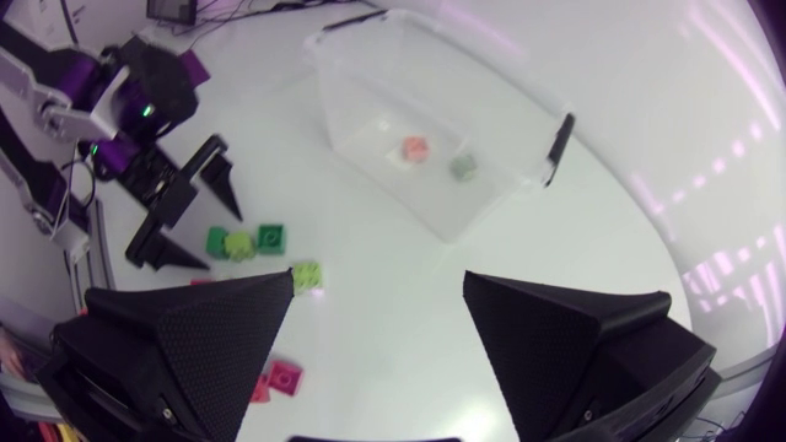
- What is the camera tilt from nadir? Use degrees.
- Around 29°.
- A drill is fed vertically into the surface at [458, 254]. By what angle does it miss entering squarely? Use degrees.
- Around 0°.
